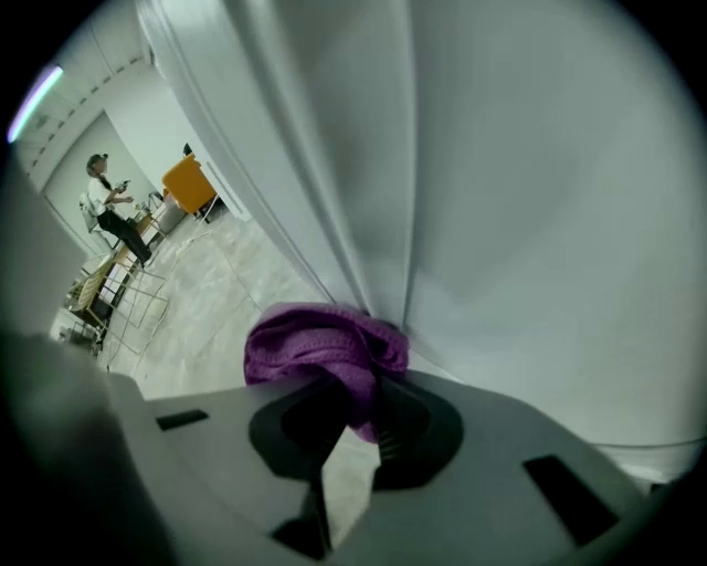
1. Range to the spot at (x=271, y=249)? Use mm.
645
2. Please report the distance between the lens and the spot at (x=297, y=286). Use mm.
508
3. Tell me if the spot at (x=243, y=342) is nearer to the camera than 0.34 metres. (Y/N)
N.
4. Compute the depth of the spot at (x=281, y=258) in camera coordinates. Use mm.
600
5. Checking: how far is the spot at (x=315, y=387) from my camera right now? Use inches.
2.9
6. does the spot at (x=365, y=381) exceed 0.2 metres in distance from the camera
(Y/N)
N.
